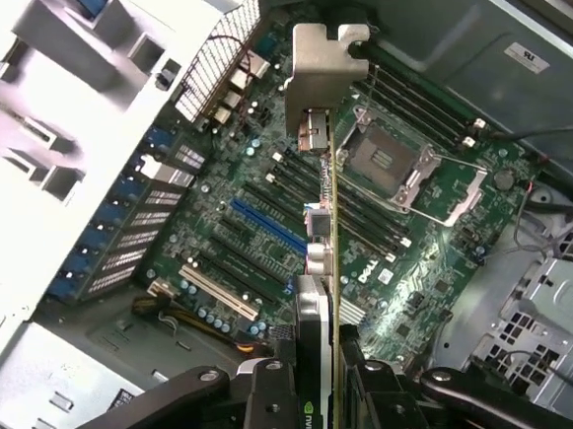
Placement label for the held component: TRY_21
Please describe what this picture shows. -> A black gripper holds a graphics card edge-on above a green Dell motherboard inside an open computer case.
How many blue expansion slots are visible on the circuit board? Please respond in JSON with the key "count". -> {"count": 1}
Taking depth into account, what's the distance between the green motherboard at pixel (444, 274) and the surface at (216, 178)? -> 0.248 m.
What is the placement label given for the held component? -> The placement label for the held component is TRY_21.
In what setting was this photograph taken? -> Inside an open computer case
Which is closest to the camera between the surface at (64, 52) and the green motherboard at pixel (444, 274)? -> The surface at (64, 52).
